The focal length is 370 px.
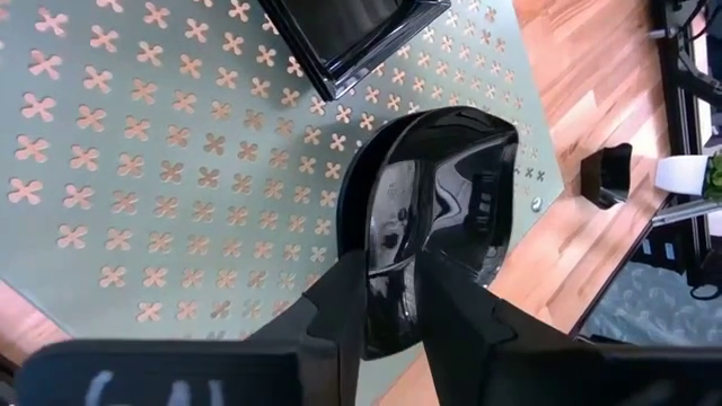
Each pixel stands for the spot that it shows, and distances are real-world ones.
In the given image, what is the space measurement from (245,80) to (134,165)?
0.144 feet

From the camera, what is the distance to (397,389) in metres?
0.391

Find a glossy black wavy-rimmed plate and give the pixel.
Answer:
(439, 214)

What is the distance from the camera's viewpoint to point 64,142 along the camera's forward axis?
0.326ft

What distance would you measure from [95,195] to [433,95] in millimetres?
133

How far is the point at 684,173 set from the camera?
2.012 ft

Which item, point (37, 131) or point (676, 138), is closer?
point (37, 131)

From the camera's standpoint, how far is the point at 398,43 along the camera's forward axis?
13.7 centimetres

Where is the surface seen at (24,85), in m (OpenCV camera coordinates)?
(-0.088, -0.031, 0.094)

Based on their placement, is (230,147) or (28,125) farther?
(230,147)

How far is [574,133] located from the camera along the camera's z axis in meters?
0.503

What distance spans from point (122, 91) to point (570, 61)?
0.526 m

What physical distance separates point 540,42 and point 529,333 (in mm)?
472

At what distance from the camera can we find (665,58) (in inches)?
23.57

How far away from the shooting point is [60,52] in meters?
0.096

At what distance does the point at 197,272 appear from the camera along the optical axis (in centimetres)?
12.2

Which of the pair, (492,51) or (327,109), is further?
(492,51)

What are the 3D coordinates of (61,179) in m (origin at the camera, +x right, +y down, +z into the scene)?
(-0.083, -0.007, 0.100)
